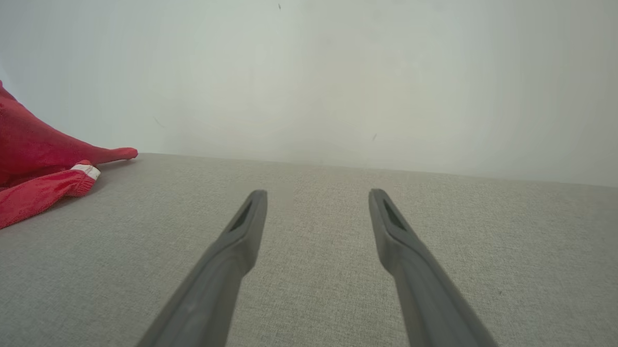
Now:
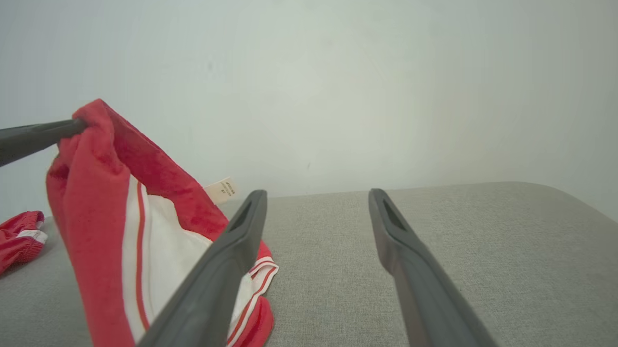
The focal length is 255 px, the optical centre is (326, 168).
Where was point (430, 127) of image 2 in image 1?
[538, 107]
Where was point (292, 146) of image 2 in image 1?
[358, 111]
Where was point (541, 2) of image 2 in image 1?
out of view
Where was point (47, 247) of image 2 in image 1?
[99, 184]
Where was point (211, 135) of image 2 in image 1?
[271, 90]
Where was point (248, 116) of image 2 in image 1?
[314, 71]
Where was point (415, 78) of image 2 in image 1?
[532, 39]
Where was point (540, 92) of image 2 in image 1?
out of view
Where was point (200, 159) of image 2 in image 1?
[256, 115]
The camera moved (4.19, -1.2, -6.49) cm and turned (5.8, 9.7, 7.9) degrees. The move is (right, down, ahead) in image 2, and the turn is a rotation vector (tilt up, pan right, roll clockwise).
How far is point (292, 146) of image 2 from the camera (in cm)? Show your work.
Same point in image 1: (358, 111)
Lens distortion: small
Without the rotation = (358, 111) rotated by (-5.8, -9.7, -7.9) degrees = (308, 137)
Parallax in x = 308 - 292 = 16 px
Pixels from centre = 308 - 326 = -18 px
Depth = (focal length * move right - pixels from centre * move ahead) / parallax = (255 * 4.19 - (-18) * (-6.49)) / 16 = (1068.45 - 116.82) / 16 = 951.63 / 16 = 59.5 cm
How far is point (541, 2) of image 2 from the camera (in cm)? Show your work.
Same point in image 1: out of view, so can't triangulate
Depth by eye ~ 44.5 cm
